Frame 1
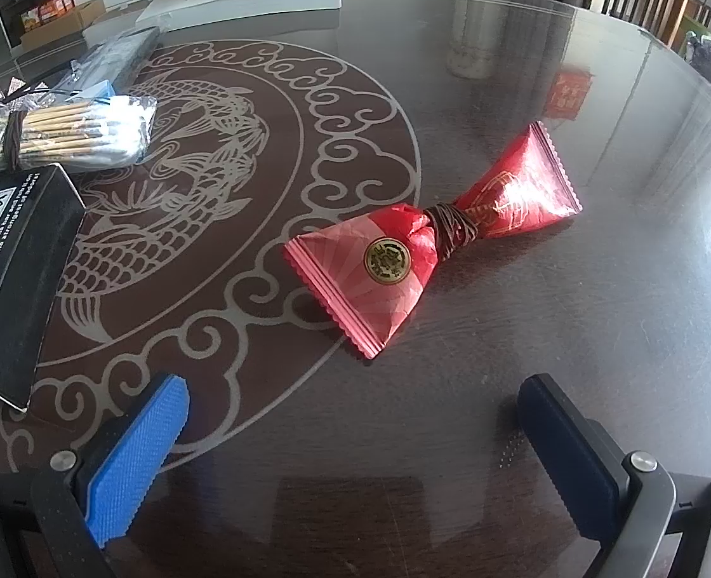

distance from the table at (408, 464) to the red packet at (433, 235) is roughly 7.2 centimetres
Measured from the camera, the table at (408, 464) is 10.8 centimetres away.
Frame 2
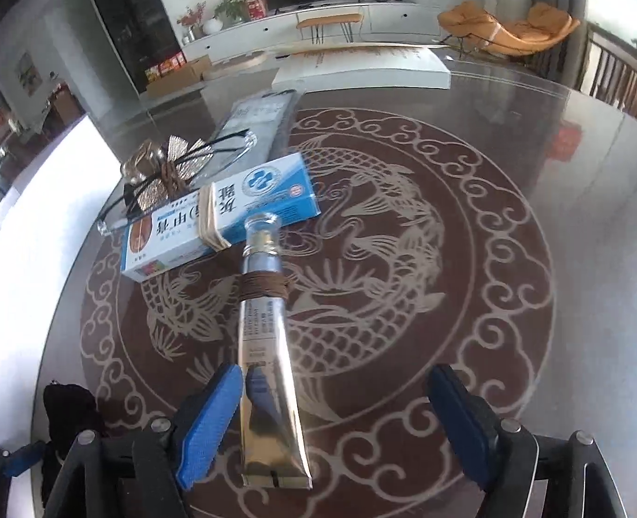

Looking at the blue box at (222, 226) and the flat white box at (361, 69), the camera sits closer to the blue box.
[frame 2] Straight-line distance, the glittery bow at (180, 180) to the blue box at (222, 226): 6.7 centimetres.
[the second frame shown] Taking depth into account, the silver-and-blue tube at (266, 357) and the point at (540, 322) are 14.5 centimetres apart.
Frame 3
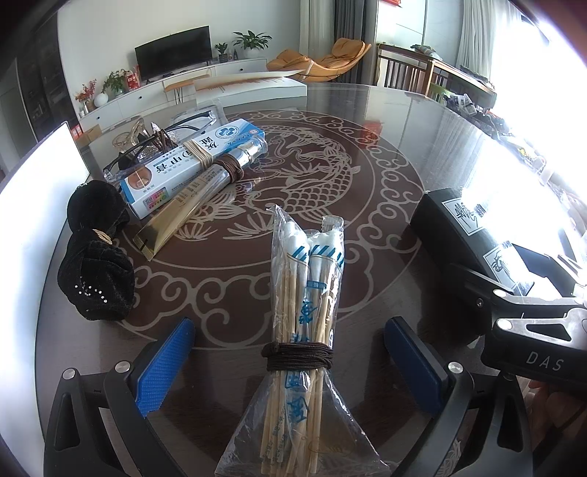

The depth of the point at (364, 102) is 36.4 centimetres.
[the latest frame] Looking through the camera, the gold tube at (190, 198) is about 16.2 centimetres away.
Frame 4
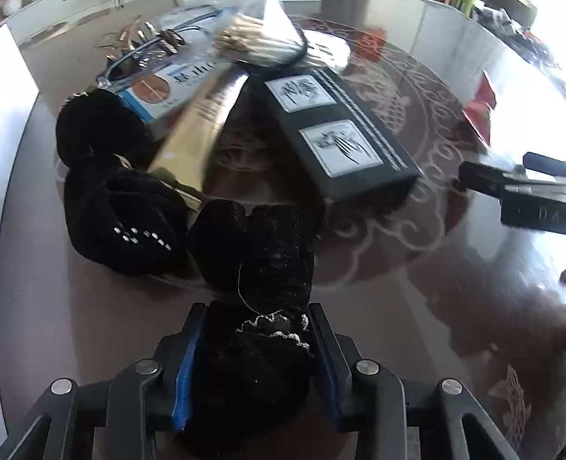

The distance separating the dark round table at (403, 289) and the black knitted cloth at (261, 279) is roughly 11.3 centimetres.
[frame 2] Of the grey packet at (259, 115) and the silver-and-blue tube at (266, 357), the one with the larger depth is the grey packet.
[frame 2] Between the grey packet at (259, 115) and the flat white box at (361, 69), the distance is 12.8 centimetres.
